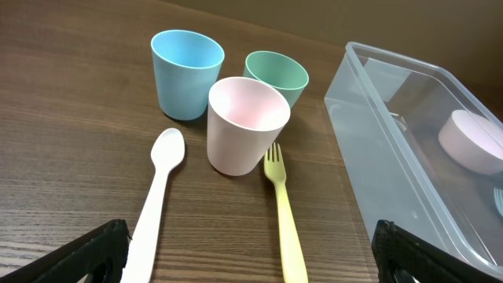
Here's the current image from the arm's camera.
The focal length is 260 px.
L/R offset to the pink cup at (x=248, y=108): left: 3 mm
side offset the green cup at (x=271, y=67): right: 25 mm
Aim at the green cup at (x=271, y=67) image vertical direction: up
fingertips → the blue cup at (x=187, y=53): 261 mm
